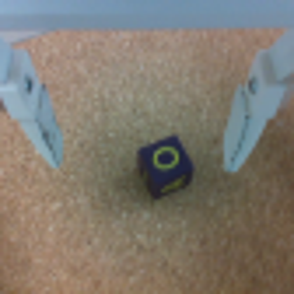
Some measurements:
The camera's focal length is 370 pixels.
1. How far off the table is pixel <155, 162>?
It's 0.035m up.
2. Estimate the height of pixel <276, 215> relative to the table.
Its height is 0.000m.
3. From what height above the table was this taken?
It's 0.299m up.
